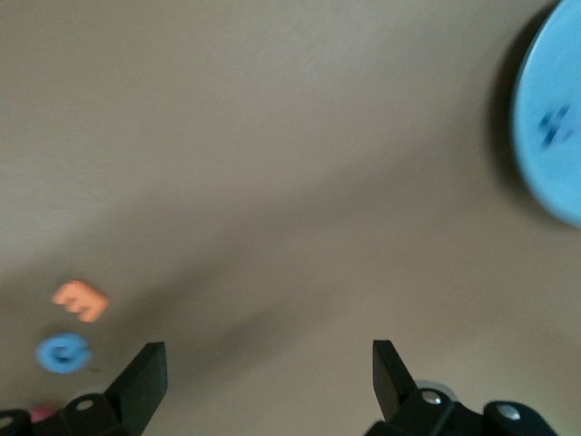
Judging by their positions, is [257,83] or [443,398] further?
[257,83]

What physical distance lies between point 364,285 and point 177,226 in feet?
0.53

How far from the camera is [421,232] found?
29.4 centimetres

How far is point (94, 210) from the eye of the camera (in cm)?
26.1

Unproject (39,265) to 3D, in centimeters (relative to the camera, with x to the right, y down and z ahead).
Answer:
(-19.3, 3.5, 26.5)

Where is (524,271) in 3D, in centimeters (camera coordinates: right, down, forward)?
(20.9, 4.7, 31.4)

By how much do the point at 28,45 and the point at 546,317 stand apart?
0.47m

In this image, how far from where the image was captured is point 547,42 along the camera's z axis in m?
0.26

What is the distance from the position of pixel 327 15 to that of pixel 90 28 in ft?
0.53

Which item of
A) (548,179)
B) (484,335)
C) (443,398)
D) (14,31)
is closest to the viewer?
(443,398)

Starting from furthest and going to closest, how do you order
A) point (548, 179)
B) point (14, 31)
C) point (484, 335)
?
point (484, 335) → point (548, 179) → point (14, 31)

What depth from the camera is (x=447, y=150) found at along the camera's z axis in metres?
0.28

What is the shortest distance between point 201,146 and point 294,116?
7.3 centimetres

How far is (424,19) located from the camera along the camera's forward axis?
0.840 ft

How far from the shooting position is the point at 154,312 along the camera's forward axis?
28.4cm

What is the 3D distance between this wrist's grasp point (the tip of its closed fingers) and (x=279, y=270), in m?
0.12

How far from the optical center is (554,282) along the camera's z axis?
0.32 meters

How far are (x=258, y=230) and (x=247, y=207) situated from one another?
0.02 meters

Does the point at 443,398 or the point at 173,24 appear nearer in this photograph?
the point at 443,398

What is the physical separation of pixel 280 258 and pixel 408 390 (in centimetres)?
18.1

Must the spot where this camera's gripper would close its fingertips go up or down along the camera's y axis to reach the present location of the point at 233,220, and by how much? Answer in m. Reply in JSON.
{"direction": "up", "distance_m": 0.059}

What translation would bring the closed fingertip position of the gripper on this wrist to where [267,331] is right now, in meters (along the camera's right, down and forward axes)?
(-0.011, 0.036, 0.135)

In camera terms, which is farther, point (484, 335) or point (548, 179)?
point (484, 335)

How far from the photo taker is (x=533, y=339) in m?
0.33

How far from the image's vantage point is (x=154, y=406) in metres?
0.13

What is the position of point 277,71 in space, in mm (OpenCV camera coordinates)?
(-11, -107, 253)

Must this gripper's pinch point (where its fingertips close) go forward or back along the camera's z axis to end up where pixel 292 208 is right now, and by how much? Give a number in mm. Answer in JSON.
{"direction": "forward", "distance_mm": 113}
